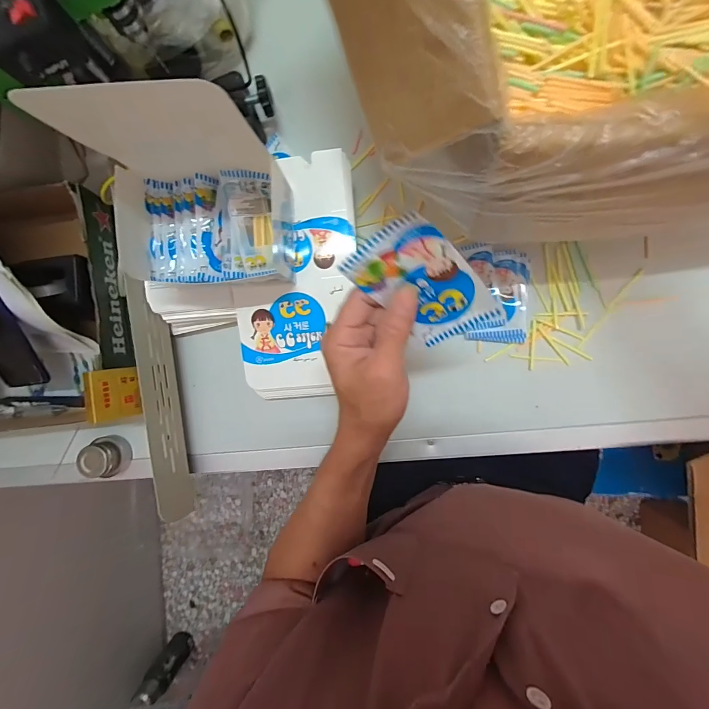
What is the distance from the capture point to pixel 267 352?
1.376ft

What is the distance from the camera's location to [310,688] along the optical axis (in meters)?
0.211

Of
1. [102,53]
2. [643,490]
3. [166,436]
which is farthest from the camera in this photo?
[643,490]

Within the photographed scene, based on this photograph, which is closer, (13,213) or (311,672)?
(311,672)

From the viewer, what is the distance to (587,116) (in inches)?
8.81

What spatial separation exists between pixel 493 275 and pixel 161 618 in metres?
1.356

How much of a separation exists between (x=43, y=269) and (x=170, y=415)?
20.8 centimetres

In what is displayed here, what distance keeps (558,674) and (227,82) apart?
0.620 meters

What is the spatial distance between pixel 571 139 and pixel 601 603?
288 millimetres

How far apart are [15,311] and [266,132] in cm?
35.2

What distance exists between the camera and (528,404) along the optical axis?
53.1cm

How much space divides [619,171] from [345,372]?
227mm

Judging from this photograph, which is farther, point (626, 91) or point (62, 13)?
point (626, 91)

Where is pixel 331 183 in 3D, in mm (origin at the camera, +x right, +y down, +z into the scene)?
(-25, -187, 396)

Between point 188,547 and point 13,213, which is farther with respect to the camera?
point 188,547

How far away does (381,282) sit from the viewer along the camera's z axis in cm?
24.8

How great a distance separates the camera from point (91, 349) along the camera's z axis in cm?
43.4

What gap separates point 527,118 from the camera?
0.745 feet

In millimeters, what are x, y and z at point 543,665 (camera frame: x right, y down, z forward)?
(99, 163, 190)

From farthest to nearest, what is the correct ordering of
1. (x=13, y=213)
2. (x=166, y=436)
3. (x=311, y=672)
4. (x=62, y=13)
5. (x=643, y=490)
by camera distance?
1. (x=643, y=490)
2. (x=13, y=213)
3. (x=166, y=436)
4. (x=62, y=13)
5. (x=311, y=672)

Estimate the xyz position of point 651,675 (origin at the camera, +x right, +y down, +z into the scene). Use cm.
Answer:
(14.9, 16.1, 18.2)

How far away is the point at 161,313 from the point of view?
424 mm

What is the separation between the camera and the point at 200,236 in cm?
35.4
